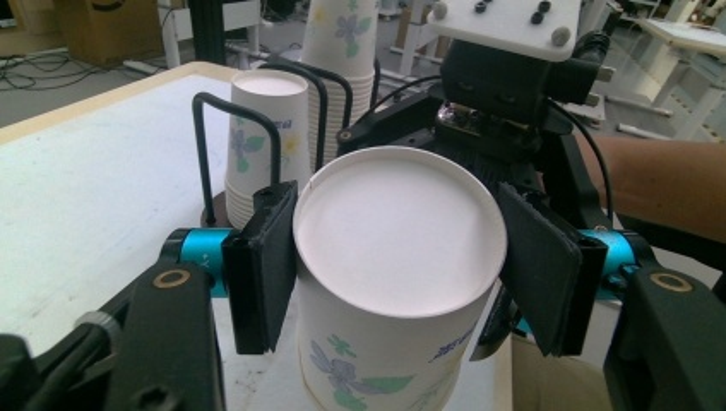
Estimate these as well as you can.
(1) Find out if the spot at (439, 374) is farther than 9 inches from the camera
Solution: No.
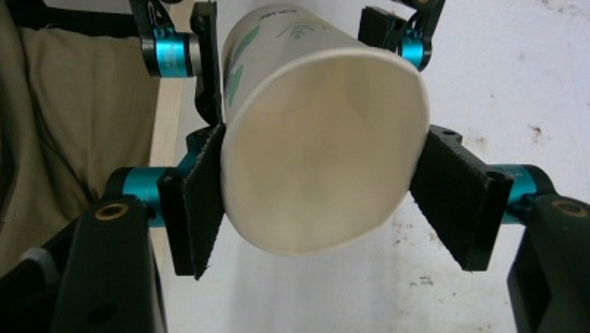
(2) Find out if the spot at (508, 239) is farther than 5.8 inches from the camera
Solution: Yes.
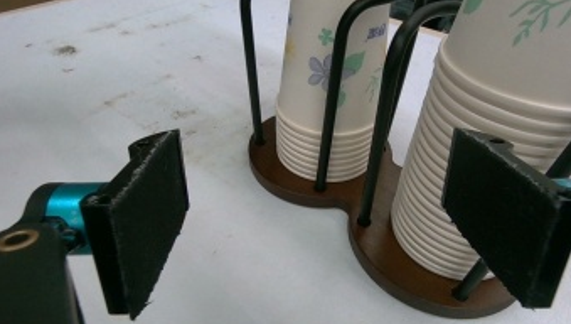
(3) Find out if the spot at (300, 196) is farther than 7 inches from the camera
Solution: Yes.
